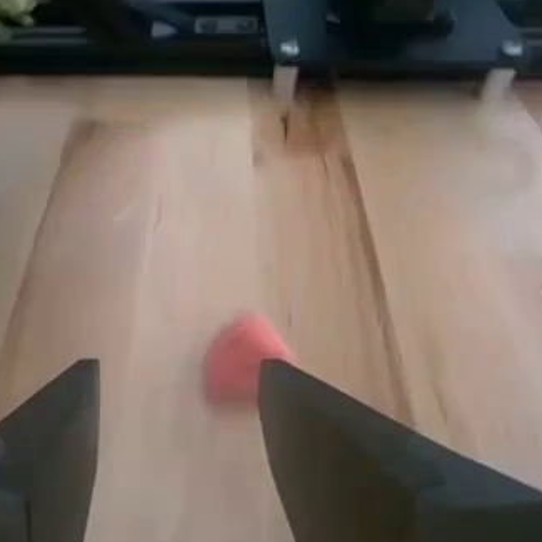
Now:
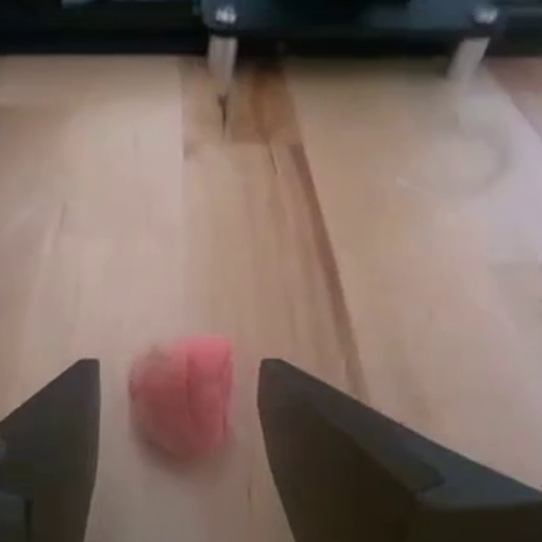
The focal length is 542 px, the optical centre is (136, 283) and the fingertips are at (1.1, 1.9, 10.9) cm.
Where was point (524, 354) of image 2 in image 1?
[528, 331]
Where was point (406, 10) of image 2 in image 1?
[445, 43]
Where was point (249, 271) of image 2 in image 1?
[306, 260]
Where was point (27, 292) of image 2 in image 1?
[134, 276]
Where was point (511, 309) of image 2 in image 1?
[521, 295]
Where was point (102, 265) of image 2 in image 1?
[191, 253]
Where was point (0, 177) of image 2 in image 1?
[107, 180]
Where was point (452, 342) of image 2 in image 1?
[470, 321]
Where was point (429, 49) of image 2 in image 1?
[464, 75]
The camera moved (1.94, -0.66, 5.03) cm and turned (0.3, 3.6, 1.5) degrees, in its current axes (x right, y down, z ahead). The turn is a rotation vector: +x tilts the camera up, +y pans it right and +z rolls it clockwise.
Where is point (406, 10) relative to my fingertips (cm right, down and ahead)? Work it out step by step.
Same point in image 1: (445, 43)
Lens distortion: small
With the camera's turn undone = (445, 43) rotated by (-0.3, -3.6, -1.5) degrees = (395, 47)
Shift in y = 47 - 10 = 37 px
Pixels from centre = 47 - 283 = -236 px
Depth = (focal length * move down - pixels from centre * move ahead) / shift = (542 * (-0.66) - (-236) * 5.03) / 37 = (-357.72 - (-1187.08)) / 37 = 829.36 / 37 = 22.4 cm
Right of the camera ≈ 11.2 cm
Down from the camera ≈ -11.4 cm
From the fingertips = (right, down, depth) - fingertips = (11.2, -11.4, 22.4) - (1.1, 1.9, 10.9) = (10.1, -13.3, 11.5) cm
Between the fingers? no
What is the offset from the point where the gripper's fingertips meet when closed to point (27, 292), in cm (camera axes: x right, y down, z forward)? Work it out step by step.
Same point in image 1: (134, 276)
Lens distortion: small
With the camera's turn undone = (134, 276) rotated by (-0.3, -3.6, -1.5) degrees = (100, 279)
Shift in x = 100 - 27 = 73 px
Pixels from centre = 100 - 136 = -36 px
Depth = (focal length * move right - pixels from centre * move ahead) / shift = (542 * 1.94 - (-36) * 5.03) / 73 = (1051.48 - (-181.08)) / 73 = 1232.56 / 73 = 16.9 cm
Right of the camera = (x - centre x) * depth / focal length = (27 - 136) * 16.9 / 542 = -3.4 cm
Down from the camera = (y - centre y) * depth / focal length = (292 - 283) * 16.9 / 542 = 0.3 cm
From the fingertips = (right, down, depth) - fingertips = (-3.4, 0.3, 16.9) - (1.1, 1.9, 10.9) = (-4.5, -1.6, 6.0) cm
Between the fingers? no
